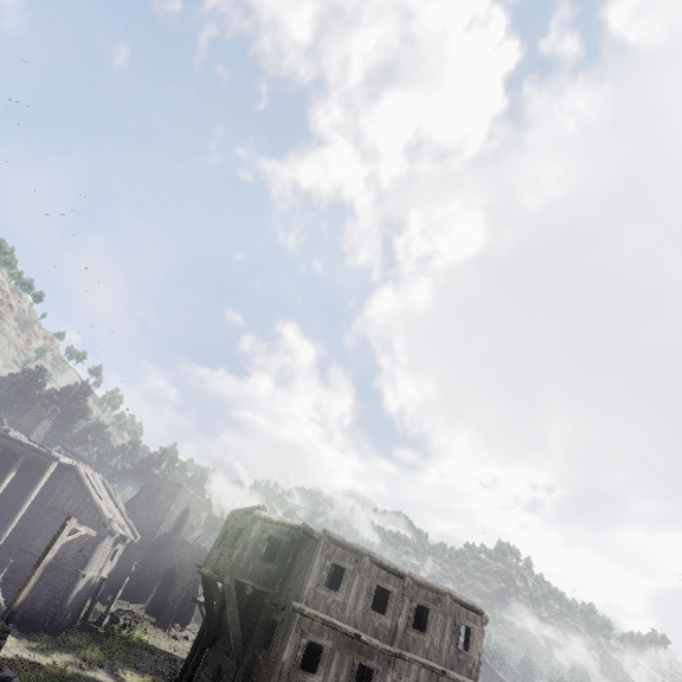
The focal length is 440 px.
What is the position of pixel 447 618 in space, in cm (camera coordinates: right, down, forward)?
(470, 1226, 2037)

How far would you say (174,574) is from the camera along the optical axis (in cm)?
4570

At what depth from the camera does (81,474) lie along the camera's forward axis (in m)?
33.4

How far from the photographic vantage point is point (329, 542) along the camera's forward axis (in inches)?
753

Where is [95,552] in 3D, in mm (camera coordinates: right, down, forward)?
(-16757, 14339, 30746)

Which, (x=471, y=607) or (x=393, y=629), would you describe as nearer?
(x=393, y=629)

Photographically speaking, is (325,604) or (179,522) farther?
(179,522)

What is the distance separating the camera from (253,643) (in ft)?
59.9

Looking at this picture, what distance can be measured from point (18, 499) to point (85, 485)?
454cm

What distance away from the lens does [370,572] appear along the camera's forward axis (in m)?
19.5

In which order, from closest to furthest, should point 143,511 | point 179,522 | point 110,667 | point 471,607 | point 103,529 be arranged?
point 471,607
point 110,667
point 103,529
point 143,511
point 179,522

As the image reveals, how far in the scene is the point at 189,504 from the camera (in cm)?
4816

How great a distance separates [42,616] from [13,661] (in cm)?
774

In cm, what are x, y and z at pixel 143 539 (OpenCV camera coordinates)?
(-1918, 1924, 4386)

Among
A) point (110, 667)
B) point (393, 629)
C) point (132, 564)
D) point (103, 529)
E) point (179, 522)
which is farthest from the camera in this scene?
point (179, 522)

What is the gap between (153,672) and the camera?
28.8 metres

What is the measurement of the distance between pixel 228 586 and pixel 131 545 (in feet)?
102

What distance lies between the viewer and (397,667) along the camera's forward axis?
731 inches

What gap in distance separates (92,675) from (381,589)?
16.7 meters

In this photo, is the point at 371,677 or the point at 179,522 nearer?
the point at 371,677

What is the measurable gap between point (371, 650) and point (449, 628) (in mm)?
4004

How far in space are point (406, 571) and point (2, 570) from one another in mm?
25433

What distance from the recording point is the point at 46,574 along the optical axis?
29883mm
